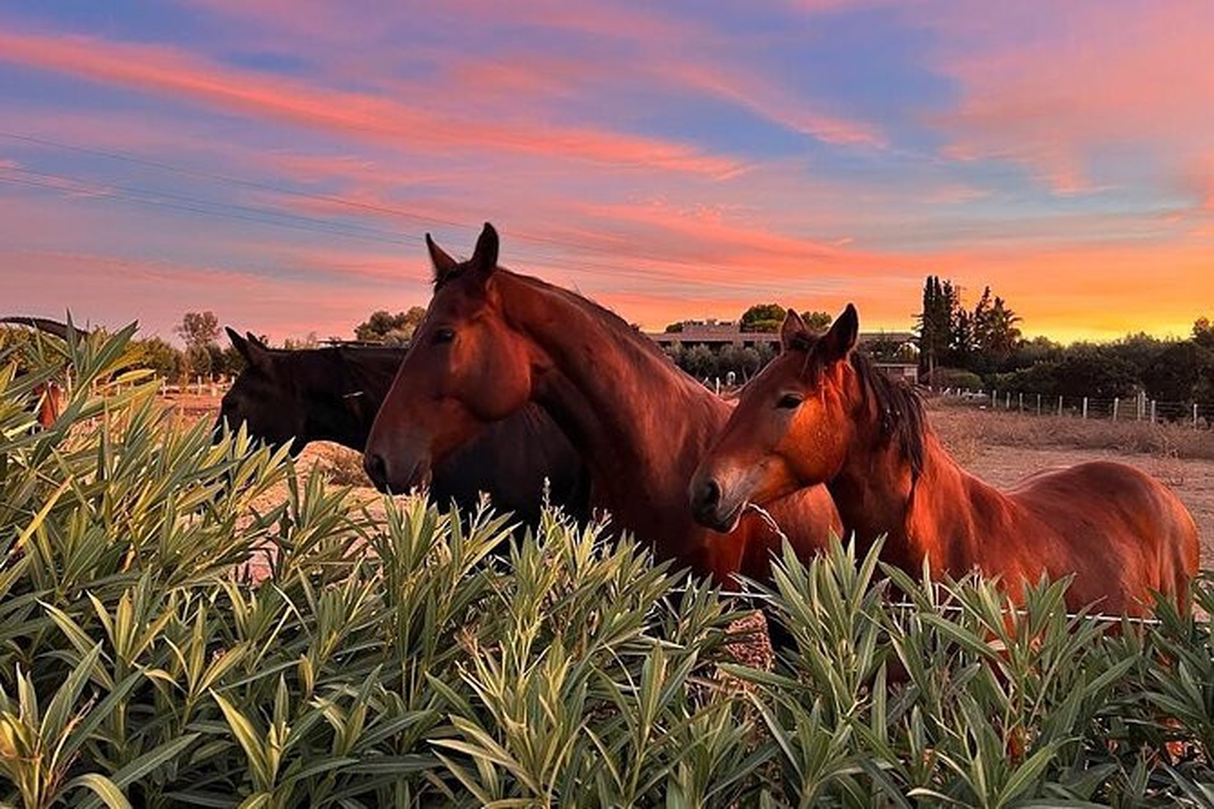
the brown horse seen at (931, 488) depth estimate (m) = 3.2
